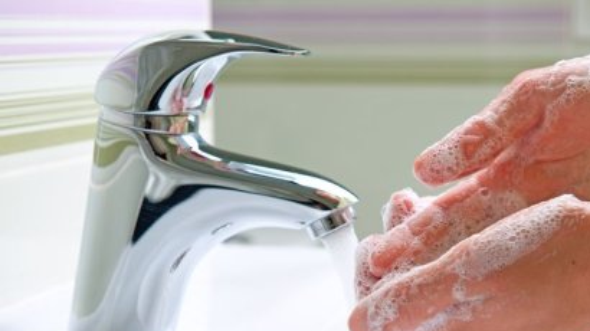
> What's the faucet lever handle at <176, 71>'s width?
Approximately 39 millimetres.
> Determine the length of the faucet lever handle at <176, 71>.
Approximately 100 millimetres.
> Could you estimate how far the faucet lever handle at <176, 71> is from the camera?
Approximately 749 millimetres.
